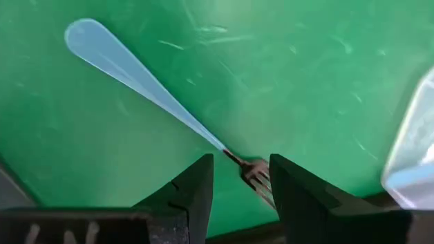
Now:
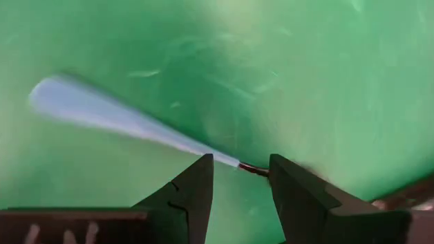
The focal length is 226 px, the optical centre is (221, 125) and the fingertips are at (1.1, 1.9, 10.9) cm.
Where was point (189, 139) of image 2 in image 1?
[189, 114]
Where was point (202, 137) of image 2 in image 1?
[198, 114]
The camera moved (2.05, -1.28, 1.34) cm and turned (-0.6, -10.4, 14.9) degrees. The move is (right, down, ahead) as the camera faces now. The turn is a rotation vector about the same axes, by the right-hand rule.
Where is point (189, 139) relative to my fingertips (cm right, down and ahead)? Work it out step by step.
Match in image 1: (189, 114)
Lens distortion: small
With the camera's turn undone = (189, 114) rotated by (0.6, 10.4, -14.9) degrees = (228, 115)
Parallax in x = 228 − 189 = 39 px
Pixels from centre = 228 − 221 = 7 px
Depth = (focal length × move right − pixels from centre × move ahead) / parallax = (226 × 2.05 − 7 × 1.34) / 39 = (463.3 − 9.38) / 39 = 453.92 / 39 = 11.6 cm
Right of the camera = (x − centre x) × depth / focal length = (189 − 221) × 11.6 / 226 = -1.6 cm
Down from the camera = (y − centre y) × depth / focal length = (139 − 125) × 11.6 / 226 = 0.7 cm
Offset = (right, down, depth) − fingertips = (-1.6, 0.7, 11.6) − (1.1, 1.9, 10.9) = (-2.7, -1.2, 0.7) cm
If I closed now, would that point be between the fingertips? maybe
